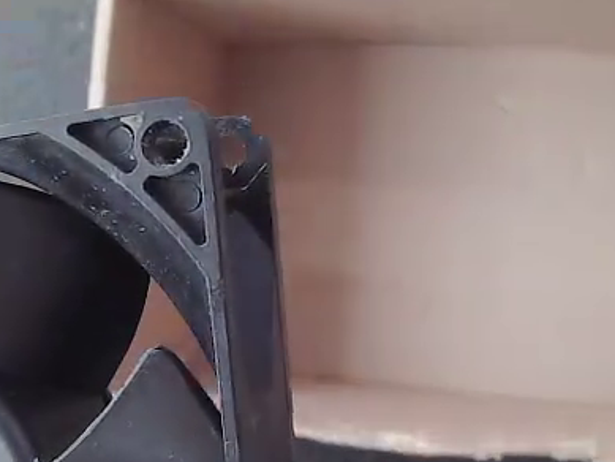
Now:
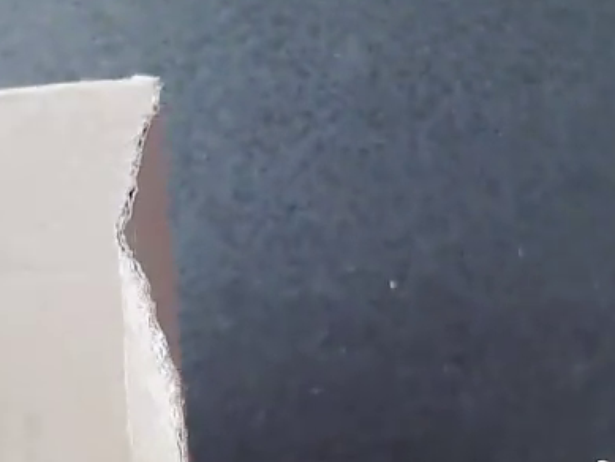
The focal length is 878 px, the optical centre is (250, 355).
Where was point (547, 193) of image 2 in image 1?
out of view
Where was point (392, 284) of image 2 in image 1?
out of view
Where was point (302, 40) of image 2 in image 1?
out of view
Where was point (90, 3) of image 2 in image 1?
out of view
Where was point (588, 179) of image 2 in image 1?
out of view
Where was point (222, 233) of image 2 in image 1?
out of view
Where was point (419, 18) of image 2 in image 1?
out of view
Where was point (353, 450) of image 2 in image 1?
out of view
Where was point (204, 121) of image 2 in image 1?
out of view
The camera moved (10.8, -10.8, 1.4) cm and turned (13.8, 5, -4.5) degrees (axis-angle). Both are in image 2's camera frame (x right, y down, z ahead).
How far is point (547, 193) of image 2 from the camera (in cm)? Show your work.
In image 1: out of view, so can't triangulate
Estimated depth ≈ 28.1 cm
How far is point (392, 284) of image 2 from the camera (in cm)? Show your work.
In image 1: out of view, so can't triangulate
Estimated depth ≈ 29.2 cm
